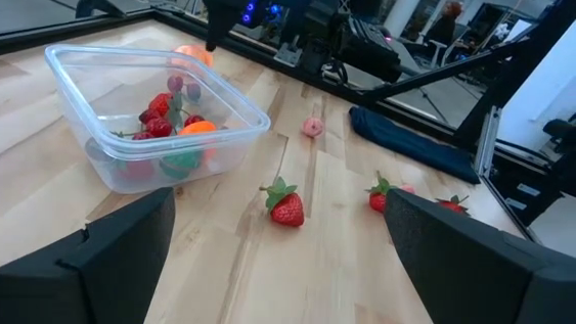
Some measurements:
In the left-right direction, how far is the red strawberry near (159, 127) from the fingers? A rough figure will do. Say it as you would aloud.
Eleven centimetres to the left.

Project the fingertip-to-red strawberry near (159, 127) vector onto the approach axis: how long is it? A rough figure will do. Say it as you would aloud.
Twenty-six centimetres.

